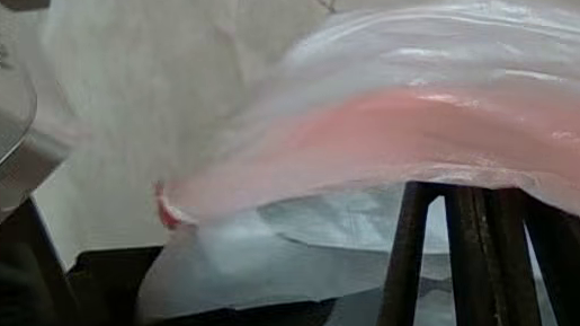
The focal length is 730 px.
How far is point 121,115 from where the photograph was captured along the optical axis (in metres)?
0.752

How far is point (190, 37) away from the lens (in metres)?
0.654

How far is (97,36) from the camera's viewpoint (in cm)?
74.0

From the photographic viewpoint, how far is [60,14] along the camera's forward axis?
769mm

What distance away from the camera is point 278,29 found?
586 millimetres

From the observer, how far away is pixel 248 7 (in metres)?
0.599

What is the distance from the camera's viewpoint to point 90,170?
81.4 centimetres
